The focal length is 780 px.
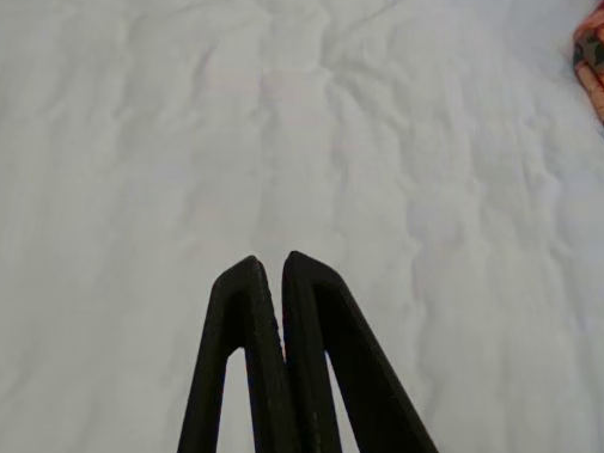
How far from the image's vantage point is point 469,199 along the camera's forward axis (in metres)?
0.70

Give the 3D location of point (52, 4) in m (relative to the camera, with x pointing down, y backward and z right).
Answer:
(-0.225, -0.789, -0.255)

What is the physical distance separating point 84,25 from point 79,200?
21.7 cm

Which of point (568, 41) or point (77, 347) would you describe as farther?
point (568, 41)

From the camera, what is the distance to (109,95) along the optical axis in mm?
727

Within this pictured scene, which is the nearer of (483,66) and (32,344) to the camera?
(32,344)

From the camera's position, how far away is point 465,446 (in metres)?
0.57

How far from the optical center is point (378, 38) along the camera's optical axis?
79.9 cm

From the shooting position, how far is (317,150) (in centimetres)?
71.6

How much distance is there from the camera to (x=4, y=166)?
0.66 meters

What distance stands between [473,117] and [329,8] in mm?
188

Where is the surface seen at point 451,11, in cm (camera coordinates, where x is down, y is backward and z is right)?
(-21.2, -82.6, 14.4)

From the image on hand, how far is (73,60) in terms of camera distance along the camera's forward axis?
0.75 m

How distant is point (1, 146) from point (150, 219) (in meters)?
0.15

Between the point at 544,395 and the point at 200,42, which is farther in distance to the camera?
the point at 200,42

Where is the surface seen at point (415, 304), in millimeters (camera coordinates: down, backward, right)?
(63, -633, 88)

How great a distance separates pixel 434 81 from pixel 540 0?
15.9cm

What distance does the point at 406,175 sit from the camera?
708 mm

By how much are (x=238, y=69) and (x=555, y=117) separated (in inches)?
11.63

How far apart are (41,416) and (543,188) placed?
0.46 meters

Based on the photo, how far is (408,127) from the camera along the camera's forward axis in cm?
74.0
